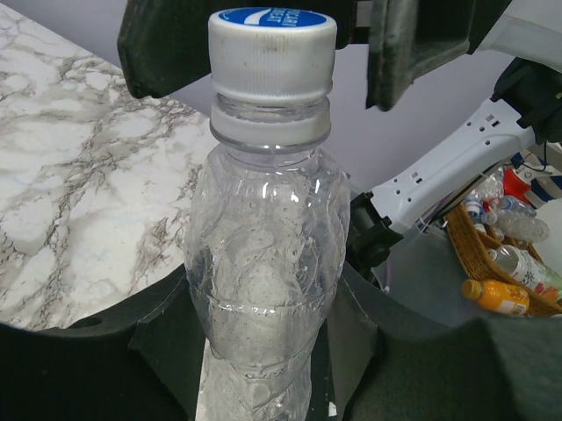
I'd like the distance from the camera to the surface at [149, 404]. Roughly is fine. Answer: ~7 centimeters
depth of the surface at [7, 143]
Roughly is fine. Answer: ~43 centimeters
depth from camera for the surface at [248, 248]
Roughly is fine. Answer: ~9 centimeters
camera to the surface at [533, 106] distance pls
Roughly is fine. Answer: ~37 centimeters
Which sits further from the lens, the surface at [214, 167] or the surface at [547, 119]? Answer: the surface at [547, 119]
